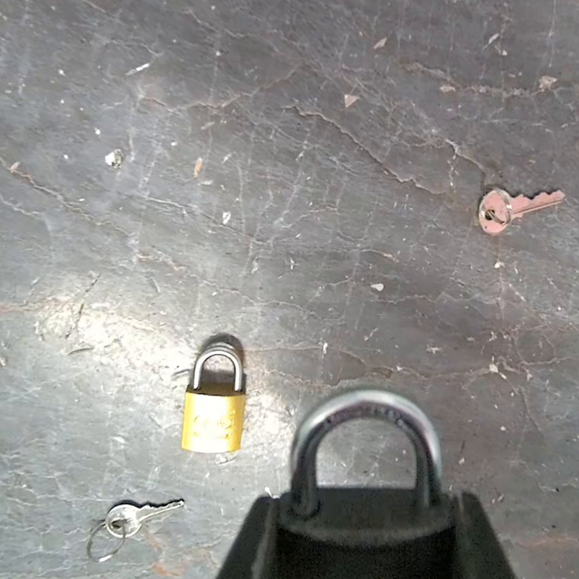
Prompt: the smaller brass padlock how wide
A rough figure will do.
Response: 1 inch

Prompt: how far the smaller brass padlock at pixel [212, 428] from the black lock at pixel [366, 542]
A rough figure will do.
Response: 6 inches

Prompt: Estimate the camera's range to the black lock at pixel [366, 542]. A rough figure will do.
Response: 3 inches

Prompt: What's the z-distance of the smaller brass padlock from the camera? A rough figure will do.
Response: 8 inches

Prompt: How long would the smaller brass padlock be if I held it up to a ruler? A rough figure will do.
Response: 2 inches

